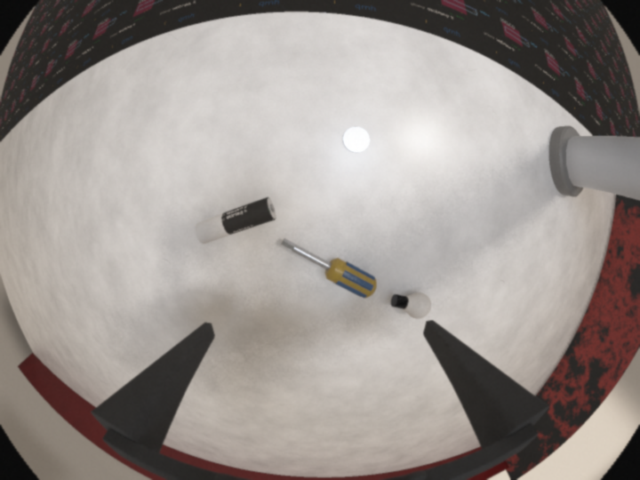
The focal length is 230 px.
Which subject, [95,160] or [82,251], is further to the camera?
[82,251]

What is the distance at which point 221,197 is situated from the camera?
17.4cm

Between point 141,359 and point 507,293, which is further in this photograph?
point 141,359

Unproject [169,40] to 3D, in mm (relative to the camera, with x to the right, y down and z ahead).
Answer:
(-149, -197, 129)

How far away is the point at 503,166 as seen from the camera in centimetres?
16.6

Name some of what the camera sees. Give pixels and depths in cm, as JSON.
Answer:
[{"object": "screwdriver", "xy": [340, 272], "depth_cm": 17.1}, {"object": "coin", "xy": [356, 139], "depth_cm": 16.1}, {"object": "battery", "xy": [236, 220], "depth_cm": 16.1}, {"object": "bulb", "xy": [412, 304], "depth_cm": 18.0}]

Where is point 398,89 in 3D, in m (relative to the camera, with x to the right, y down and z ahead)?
(0.064, -0.123, 0.151)

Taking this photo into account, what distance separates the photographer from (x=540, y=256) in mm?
193

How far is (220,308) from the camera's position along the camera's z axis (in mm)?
202

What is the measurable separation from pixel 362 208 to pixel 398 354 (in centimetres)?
16.4

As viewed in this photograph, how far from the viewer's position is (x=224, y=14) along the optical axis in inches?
22.10

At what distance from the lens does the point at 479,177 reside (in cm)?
17.0

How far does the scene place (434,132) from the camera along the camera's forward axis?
16.1 centimetres

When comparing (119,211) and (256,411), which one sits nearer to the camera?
(119,211)

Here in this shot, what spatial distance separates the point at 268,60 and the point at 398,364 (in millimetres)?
327

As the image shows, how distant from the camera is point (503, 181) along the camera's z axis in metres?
0.170

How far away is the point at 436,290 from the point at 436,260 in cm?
3.1

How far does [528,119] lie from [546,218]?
0.387 ft
